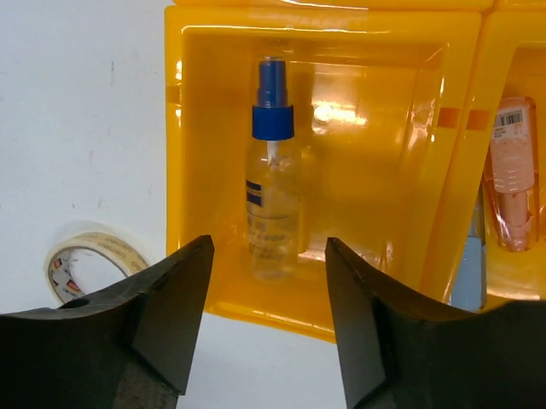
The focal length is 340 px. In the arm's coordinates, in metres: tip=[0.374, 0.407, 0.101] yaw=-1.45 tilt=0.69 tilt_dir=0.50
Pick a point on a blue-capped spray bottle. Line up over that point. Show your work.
Blue-capped spray bottle: at (274, 155)
Spot straight below the gripper: (295, 216)
Error right in the picture ≈ -0.009 m
Error up in the picture ≈ 0.036 m
Picture right, in the arm's axes = (cos(yaw), sin(yaw)) = (cos(-1.45), sin(-1.45)) = (0.121, -0.993)
Picture up, in the arm's axes = (-sin(yaw), cos(yaw)) = (0.993, 0.121)
Move = error right × picture right + error up × picture up = -0.009 × (0.121, -0.993) + 0.036 × (0.993, 0.121) = (0.035, 0.013) m
Target = tip + move = (0.374, 0.407) + (0.035, 0.013) = (0.409, 0.420) m
Distance to move = √(0.035² + 0.013²) = 0.037 m
Lined up before moving (within 0.02 m)? 0.037 ≥ 0.02, so no
